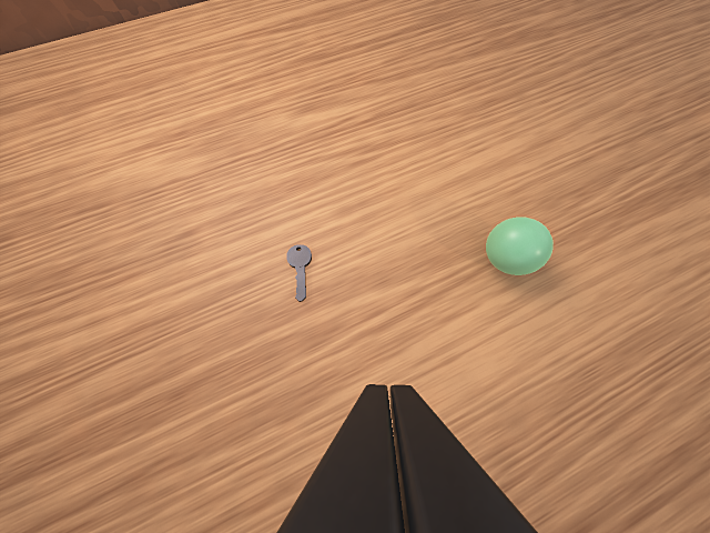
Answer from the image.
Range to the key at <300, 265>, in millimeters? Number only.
224
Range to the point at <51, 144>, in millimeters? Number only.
288
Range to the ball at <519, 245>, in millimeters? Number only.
188
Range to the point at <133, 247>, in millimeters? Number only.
239
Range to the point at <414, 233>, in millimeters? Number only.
237
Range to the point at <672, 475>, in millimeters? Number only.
168
